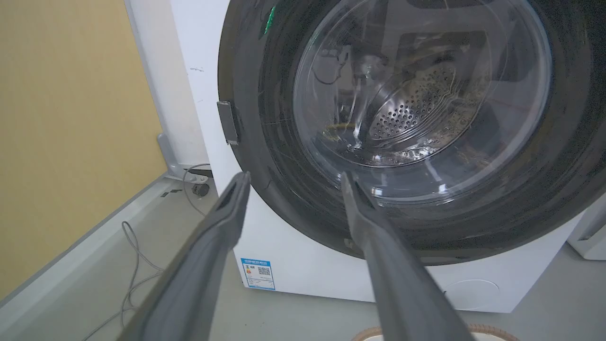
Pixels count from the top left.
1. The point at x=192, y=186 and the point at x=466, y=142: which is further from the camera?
The point at x=192, y=186.
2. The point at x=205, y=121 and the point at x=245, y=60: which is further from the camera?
The point at x=205, y=121.
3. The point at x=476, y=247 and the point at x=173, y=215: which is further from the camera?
The point at x=173, y=215.
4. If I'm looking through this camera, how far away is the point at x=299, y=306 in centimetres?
55.2 cm.
